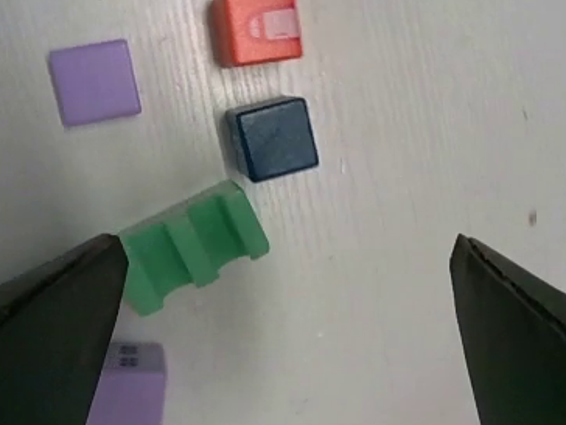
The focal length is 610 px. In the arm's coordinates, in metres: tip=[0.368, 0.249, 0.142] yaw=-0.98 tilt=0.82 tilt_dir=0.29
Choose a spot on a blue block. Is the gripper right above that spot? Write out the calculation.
Blue block: pixel (272, 139)
Spot straight below the gripper: (219, 195)
Gap right in the image ≈ 0.021 m
Gap up in the image ≈ 0.024 m
Image right, in the arm's axes = (cos(yaw), sin(yaw)) = (cos(-0.98), sin(-0.98)) = (0.557, -0.830)
Image up, in the arm's axes = (-sin(yaw), cos(yaw)) = (0.830, 0.557)
Move = gap right × image right + gap up × image up = 0.021 × (0.557, -0.830) + 0.024 × (0.830, 0.557) = (0.032, -0.004) m
Goal = tip + move = (0.368, 0.249) + (0.032, -0.004) = (0.400, 0.245) m
Length of the move = √(0.032² + (-0.004)²) = 0.032 m
Lined up (within 0.02 m)? 0.032 ≥ 0.02, so no
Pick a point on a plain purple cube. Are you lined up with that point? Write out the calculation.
Plain purple cube: pixel (92, 73)
Spot straight below the gripper: (219, 195)
Gap right in the image ≈ -0.048 m
Gap up in the image ≈ 0.048 m
Image right, in the arm's axes = (cos(yaw), sin(yaw)) = (cos(-0.98), sin(-0.98)) = (0.557, -0.830)
Image up, in the arm's axes = (-sin(yaw), cos(yaw)) = (0.830, 0.557)
Move = gap right × image right + gap up × image up = -0.048 × (0.557, -0.830) + 0.048 × (0.830, 0.557) = (0.013, 0.067) m
Goal = tip + move = (0.368, 0.249) + (0.013, 0.067) = (0.381, 0.316) m
Length of the move = √(0.013² + 0.067²) = 0.068 m
Lined up (within 0.02 m)? 0.068 ≥ 0.02, so no
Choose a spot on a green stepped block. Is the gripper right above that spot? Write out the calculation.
Green stepped block: pixel (179, 248)
Spot straight below the gripper: (219, 195)
Gap right in the image ≈ -0.017 m
Gap up in the image ≈ -0.020 m
Image right, in the arm's axes = (cos(yaw), sin(yaw)) = (cos(-0.98), sin(-0.98)) = (0.557, -0.830)
Image up, in the arm's axes = (-sin(yaw), cos(yaw)) = (0.830, 0.557)
Move = gap right × image right + gap up × image up = -0.017 × (0.557, -0.830) + (-0.020) × (0.830, 0.557) = (-0.026, 0.003) m
Goal = tip + move = (0.368, 0.249) + (-0.026, 0.003) = (0.342, 0.252) m
Length of the move = √((-0.026)² + 0.003²) = 0.026 m
Lined up (within 0.02 m)? 0.026 ≥ 0.02, so no
